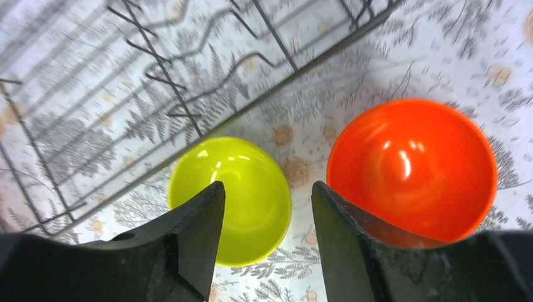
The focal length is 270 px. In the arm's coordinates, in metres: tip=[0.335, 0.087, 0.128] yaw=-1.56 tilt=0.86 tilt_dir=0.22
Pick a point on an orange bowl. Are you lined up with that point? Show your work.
Orange bowl: at (412, 163)
Going straight down, the gripper lands at: (298, 167)
Gap right in the picture: about 0.095 m
Gap up in the picture: about 0.007 m
Picture right, in the arm's axes = (cos(yaw), sin(yaw)) = (cos(-1.56), sin(-1.56)) = (0.011, -1.000)
Picture up, in the arm's axes = (-sin(yaw), cos(yaw)) = (1.000, 0.011)
Move = gap right * picture right + gap up * picture up = 0.095 * (0.011, -1.000) + 0.007 * (1.000, 0.011) = (0.008, -0.095) m
New position = tip + move = (0.335, 0.087) + (0.008, -0.095) = (0.343, -0.008) m
Length of the move = sqrt(0.008^2 + (-0.095)^2) = 0.095 m
Lined up (within 0.02 m)? 0.095 >= 0.02, so no
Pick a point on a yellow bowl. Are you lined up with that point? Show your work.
Yellow bowl: at (226, 160)
Going straight down, the gripper lands at: (298, 167)
Gap right in the picture: about -0.066 m
Gap up in the picture: about 0.008 m
Picture right, in the arm's axes = (cos(yaw), sin(yaw)) = (cos(-1.56), sin(-1.56)) = (0.011, -1.000)
Picture up, in the arm's axes = (-sin(yaw), cos(yaw)) = (1.000, 0.011)
Move = gap right * picture right + gap up * picture up = -0.066 * (0.011, -1.000) + 0.008 * (1.000, 0.011) = (0.007, 0.066) m
New position = tip + move = (0.335, 0.087) + (0.007, 0.066) = (0.342, 0.153) m
Length of the move = sqrt(0.007^2 + 0.066^2) = 0.066 m
Lined up (within 0.02 m)? 0.066 >= 0.02, so no
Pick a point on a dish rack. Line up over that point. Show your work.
Dish rack: at (185, 102)
Going straight down, the gripper lands at: (298, 167)
Gap right in the picture: about -0.120 m
Gap up in the picture: about 0.067 m
Picture right, in the arm's axes = (cos(yaw), sin(yaw)) = (cos(-1.56), sin(-1.56)) = (0.011, -1.000)
Picture up, in the arm's axes = (-sin(yaw), cos(yaw)) = (1.000, 0.011)
Move = gap right * picture right + gap up * picture up = -0.120 * (0.011, -1.000) + 0.067 * (1.000, 0.011) = (0.066, 0.121) m
New position = tip + move = (0.335, 0.087) + (0.066, 0.121) = (0.401, 0.208) m
Length of the move = sqrt(0.066^2 + 0.121^2) = 0.138 m
Lined up already (within 0.02 m)? 0.138 >= 0.02, so no
